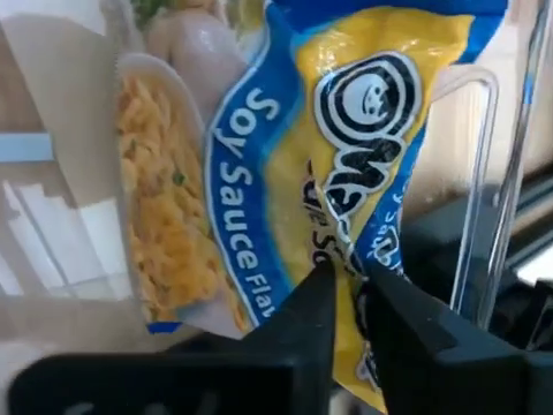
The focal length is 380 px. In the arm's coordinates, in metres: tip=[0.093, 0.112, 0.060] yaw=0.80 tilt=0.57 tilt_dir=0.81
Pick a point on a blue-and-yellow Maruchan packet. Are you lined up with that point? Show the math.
Blue-and-yellow Maruchan packet: at (320, 173)
Where the gripper would land: (245, 198)
Gap right in the picture ≈ -0.014 m (measured parallel to the ground, though from here the point appears right of the landing spot)
Gap up in the picture ≈ 0.033 m
Picture right, in the arm's axes = (cos(yaw), sin(yaw)) = (cos(0.80), sin(0.80)) = (0.697, 0.717)
Picture up, in the arm's axes = (-sin(yaw), cos(yaw)) = (-0.717, 0.697)
Move = gap right · picture right + gap up · picture up = -0.014 · (0.697, 0.717) + 0.033 · (-0.717, 0.697) = (-0.033, 0.013) m
Target = tip + move = (0.093, 0.112) + (-0.033, 0.013) = (0.060, 0.125) m
Length of the move = √((-0.033)² + 0.013²) = 0.035 m
Lined up (within 0.02 m)? 0.035 ≥ 0.02, so no
